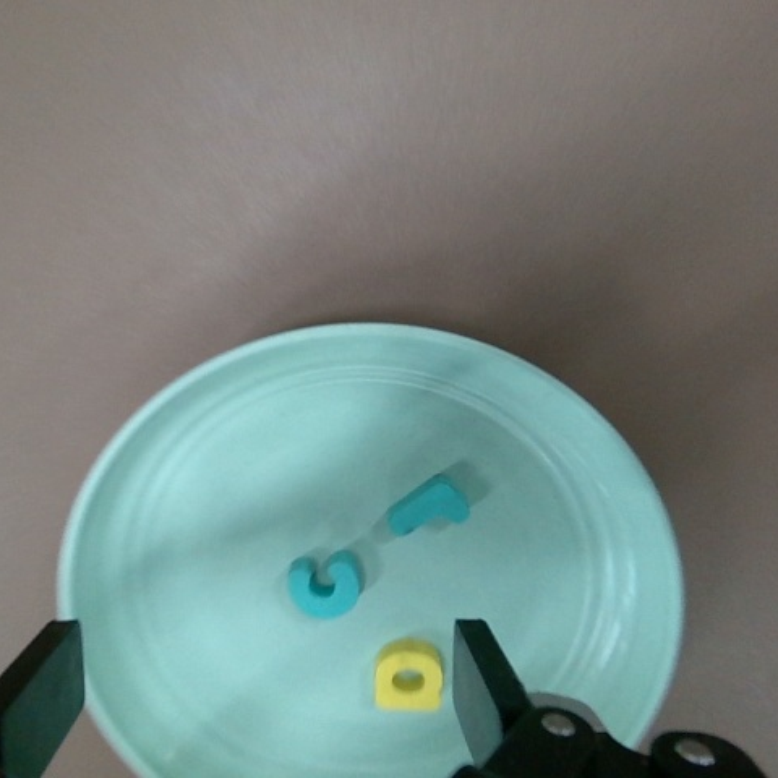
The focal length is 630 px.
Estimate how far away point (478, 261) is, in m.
0.20
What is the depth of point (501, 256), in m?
0.20
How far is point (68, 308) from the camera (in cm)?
20.8
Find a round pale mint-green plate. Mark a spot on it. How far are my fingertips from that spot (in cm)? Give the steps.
Where the fingertips would meet: pixel (270, 633), depth ≈ 16.4 cm
Round pale mint-green plate: pixel (274, 454), depth ≈ 20.9 cm
Forward = object depth - fingertip depth = 20.9 - 16.4 = 4.5 cm
Right of the fingertips ≈ -0.1 cm
Down from the fingertips ≈ -4.3 cm
Straight-line distance = √(forward² + right² + down²) = √(4.5² + (-0.1)² + (-4.3)²) = 6.2 cm
